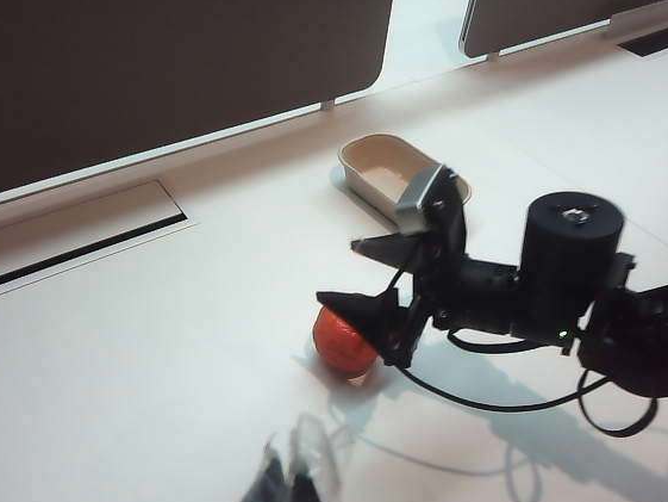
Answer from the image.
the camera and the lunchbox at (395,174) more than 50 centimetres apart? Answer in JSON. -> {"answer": true}
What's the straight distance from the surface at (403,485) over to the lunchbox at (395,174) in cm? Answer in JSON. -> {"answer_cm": 45}
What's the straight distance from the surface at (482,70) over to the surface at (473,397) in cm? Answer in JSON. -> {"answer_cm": 73}
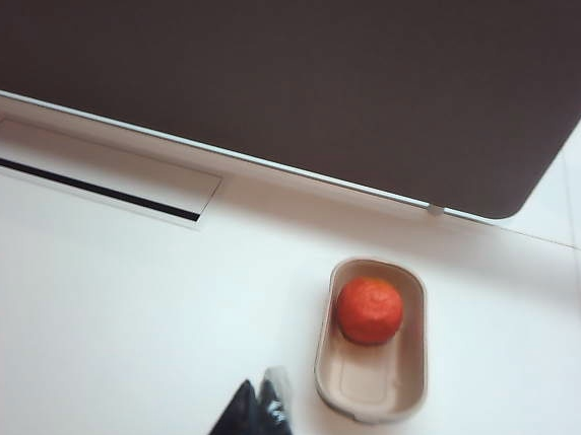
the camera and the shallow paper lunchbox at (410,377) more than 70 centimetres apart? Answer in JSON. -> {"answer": false}
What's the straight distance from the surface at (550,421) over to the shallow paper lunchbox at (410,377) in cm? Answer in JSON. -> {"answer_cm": 16}
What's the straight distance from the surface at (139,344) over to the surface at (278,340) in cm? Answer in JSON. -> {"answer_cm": 15}
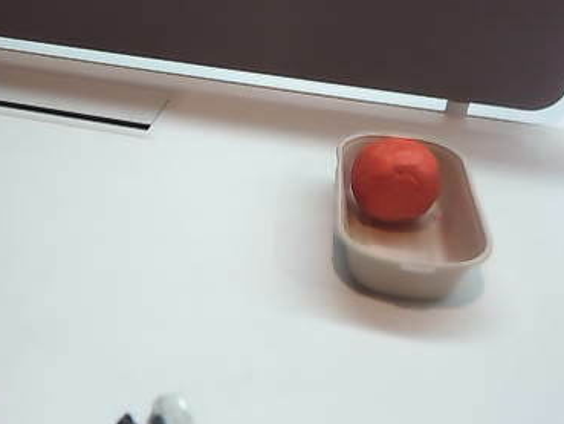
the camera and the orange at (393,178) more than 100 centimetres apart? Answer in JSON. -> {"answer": false}
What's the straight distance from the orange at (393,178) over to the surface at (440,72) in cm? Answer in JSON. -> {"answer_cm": 23}
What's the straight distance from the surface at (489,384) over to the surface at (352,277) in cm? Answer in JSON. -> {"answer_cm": 13}
